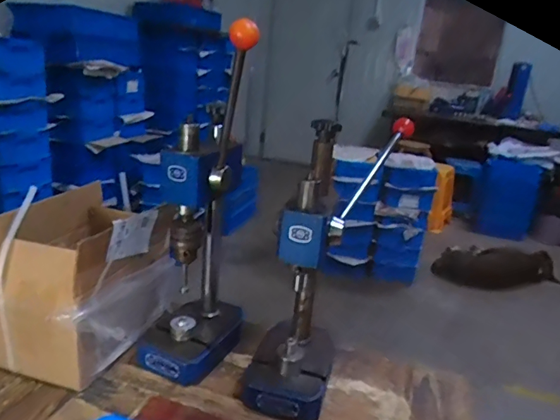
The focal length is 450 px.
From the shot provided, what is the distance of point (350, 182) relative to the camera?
6.779 ft

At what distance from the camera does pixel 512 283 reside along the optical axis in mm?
2248

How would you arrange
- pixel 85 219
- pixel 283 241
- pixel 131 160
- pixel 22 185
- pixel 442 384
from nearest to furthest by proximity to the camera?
pixel 283 241 → pixel 442 384 → pixel 85 219 → pixel 22 185 → pixel 131 160

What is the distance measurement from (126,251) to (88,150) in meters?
1.365

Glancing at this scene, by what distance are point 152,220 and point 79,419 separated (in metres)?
0.318

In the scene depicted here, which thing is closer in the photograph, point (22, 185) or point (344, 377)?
point (344, 377)

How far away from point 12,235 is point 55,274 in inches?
4.24

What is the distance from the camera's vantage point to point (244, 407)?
2.264 ft

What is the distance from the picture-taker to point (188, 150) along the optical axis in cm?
66.5

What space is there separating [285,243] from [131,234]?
268 mm

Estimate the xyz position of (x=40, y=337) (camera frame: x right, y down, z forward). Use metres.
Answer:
(-0.350, 0.186, 0.660)

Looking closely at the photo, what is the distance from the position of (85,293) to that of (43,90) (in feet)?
4.089

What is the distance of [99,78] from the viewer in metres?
1.822

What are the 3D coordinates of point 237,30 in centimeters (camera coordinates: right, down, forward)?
(-4.8, -20.7, 52.0)

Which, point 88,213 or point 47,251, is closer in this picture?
point 47,251

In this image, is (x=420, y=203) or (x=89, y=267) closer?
(x=89, y=267)

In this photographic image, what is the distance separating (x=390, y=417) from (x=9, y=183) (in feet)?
4.858

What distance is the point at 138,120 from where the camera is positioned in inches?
85.47

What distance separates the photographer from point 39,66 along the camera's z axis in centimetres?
159.8

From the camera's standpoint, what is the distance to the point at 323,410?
0.693 metres

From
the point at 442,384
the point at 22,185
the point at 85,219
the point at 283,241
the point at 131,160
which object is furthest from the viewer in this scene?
the point at 131,160

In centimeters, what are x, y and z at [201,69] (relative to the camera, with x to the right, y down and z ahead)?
(-44.1, -78.8, 252.7)

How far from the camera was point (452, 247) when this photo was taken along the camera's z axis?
260.7 cm
